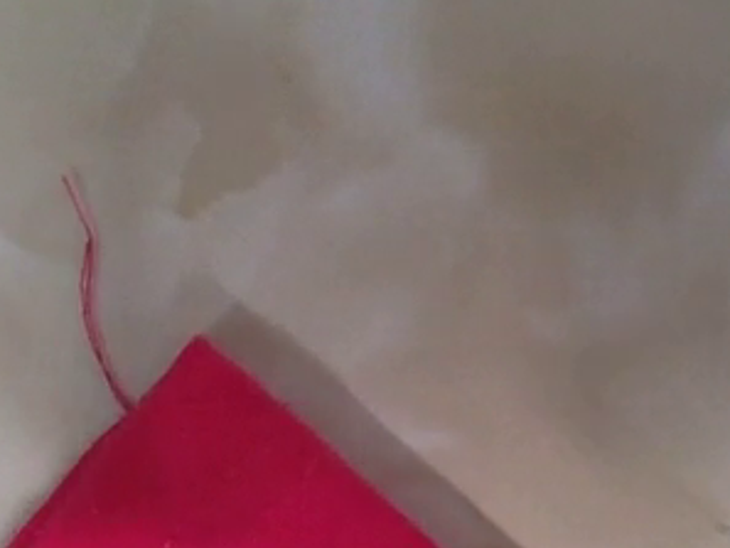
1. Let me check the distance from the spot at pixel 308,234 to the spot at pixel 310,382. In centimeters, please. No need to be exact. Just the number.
2
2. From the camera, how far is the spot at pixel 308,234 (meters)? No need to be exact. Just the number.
0.11
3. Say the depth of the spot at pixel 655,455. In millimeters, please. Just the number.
120
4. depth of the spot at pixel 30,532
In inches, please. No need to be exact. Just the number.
4
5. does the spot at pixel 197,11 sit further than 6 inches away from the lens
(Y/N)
N.
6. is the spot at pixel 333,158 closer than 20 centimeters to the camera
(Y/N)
Y.
